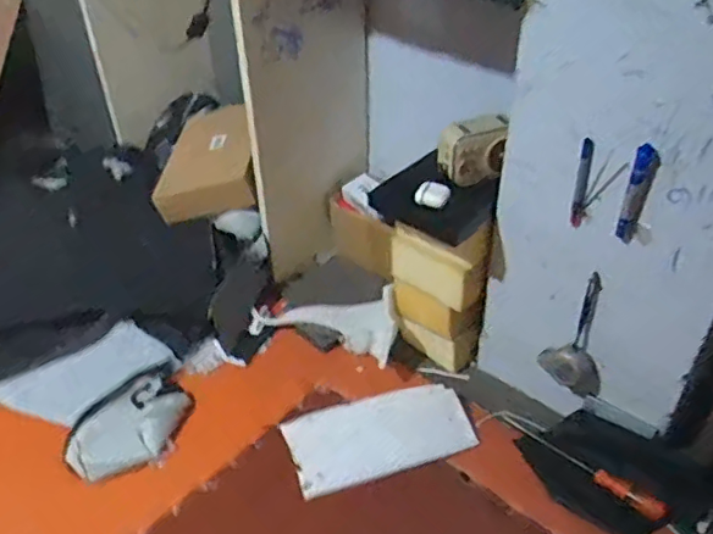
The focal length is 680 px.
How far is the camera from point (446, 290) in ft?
3.686

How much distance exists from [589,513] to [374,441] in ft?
1.113

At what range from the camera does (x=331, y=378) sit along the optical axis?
4.009ft

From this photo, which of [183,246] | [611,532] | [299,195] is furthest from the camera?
[299,195]

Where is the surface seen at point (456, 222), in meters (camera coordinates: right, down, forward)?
(0.149, -0.067, 1.018)

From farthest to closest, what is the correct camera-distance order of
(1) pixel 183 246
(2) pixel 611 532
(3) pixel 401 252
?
(1) pixel 183 246
(3) pixel 401 252
(2) pixel 611 532

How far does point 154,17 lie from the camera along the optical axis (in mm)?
1465

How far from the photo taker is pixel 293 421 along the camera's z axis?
113.2 cm

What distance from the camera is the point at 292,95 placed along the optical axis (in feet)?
4.233

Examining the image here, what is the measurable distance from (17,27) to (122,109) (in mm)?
344

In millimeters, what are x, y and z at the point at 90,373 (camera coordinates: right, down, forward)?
(-444, 178, 1137)

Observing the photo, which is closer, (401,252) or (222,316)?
(401,252)

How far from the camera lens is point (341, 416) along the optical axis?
112.7cm

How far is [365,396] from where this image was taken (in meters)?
1.199

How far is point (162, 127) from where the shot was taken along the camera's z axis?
63.62 inches

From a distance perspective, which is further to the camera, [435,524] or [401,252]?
[401,252]

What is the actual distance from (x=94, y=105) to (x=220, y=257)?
56.0 centimetres

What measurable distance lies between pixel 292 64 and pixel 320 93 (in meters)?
0.093

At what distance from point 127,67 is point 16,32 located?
342 millimetres

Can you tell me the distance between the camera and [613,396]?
1.081 metres

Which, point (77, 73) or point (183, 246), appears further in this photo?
point (77, 73)

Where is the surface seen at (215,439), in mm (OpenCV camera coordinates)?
(-231, 284, 1117)

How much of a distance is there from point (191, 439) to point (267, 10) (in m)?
0.732
